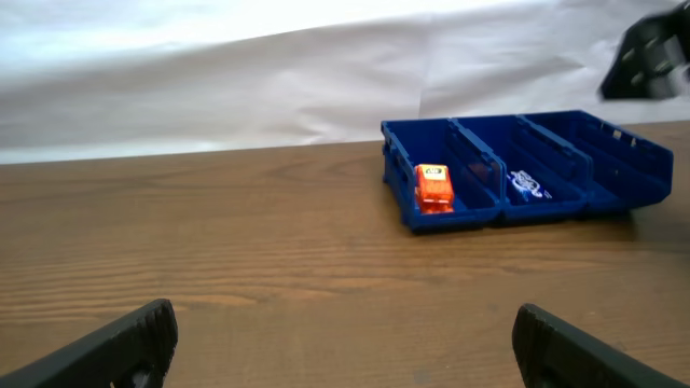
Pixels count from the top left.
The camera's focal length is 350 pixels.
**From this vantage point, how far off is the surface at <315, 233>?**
410 mm

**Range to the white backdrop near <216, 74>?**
554 mm

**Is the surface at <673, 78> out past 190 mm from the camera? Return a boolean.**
True

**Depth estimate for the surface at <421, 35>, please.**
542 mm

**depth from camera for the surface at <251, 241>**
401 mm

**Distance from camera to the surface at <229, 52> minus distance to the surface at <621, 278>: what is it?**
203 mm

